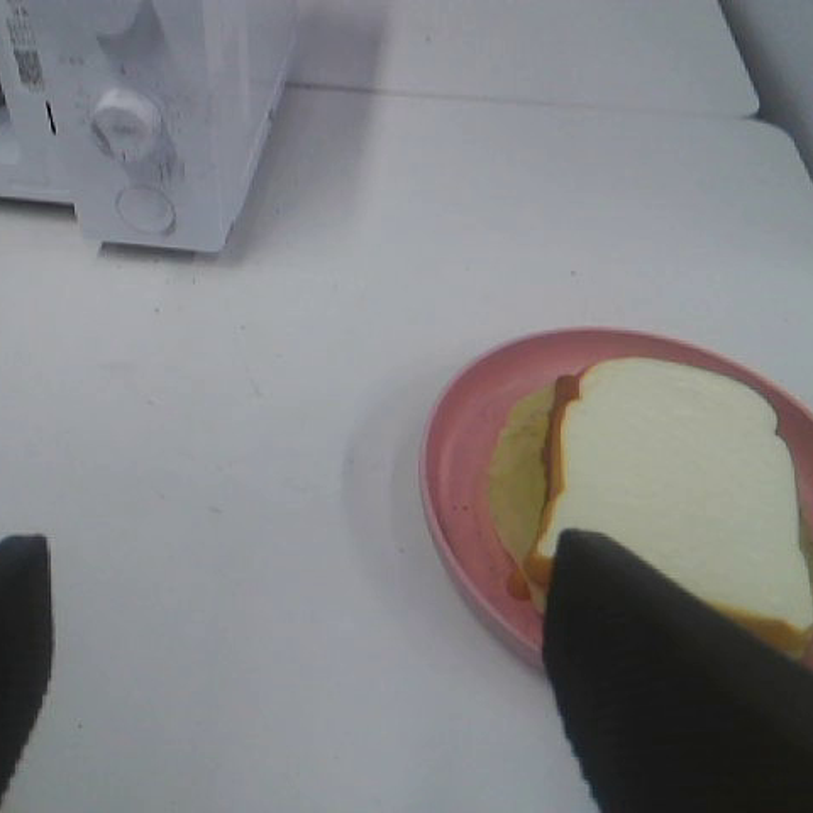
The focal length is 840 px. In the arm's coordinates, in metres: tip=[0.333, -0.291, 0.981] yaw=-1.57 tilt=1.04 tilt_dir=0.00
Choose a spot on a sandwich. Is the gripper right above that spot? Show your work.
Sandwich: pixel (663, 483)
Spot straight below the gripper: below the image
Gap right in the image ≈ 0.162 m
Gap up in the image ≈ 0.140 m
Image right, in the arm's axes = (cos(yaw), sin(yaw)) = (cos(-1.57), sin(-1.57)) = (0.001, -1.000)
Image up, in the arm's axes = (-sin(yaw), cos(yaw)) = (1.000, 0.001)
Move = gap right * image right + gap up * image up = 0.162 * (0.001, -1.000) + 0.140 * (1.000, 0.001) = (0.140, -0.162) m
New position = tip + move = (0.333, -0.291) + (0.140, -0.162) = (0.473, -0.453) m
Length of the move = sqrt(0.140^2 + (-0.162)^2) = 0.214 m
Lined up (within 0.02 m)? 0.214 >= 0.02, so no
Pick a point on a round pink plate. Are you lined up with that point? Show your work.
Round pink plate: pixel (456, 459)
Spot straight below the gripper: below the image
Gap right in the image ≈ 0.086 m
Gap up in the image ≈ 0.180 m
Image right, in the arm's axes = (cos(yaw), sin(yaw)) = (cos(-1.57), sin(-1.57)) = (0.001, -1.000)
Image up, in the arm's axes = (-sin(yaw), cos(yaw)) = (1.000, 0.001)
Move = gap right * image right + gap up * image up = 0.086 * (0.001, -1.000) + 0.180 * (1.000, 0.001) = (0.180, -0.086) m
New position = tip + move = (0.333, -0.291) + (0.180, -0.086) = (0.513, -0.377) m
Length of the move = sqrt(0.180^2 + (-0.086)^2) = 0.199 m
Lined up (within 0.02 m)? 0.199 >= 0.02, so no
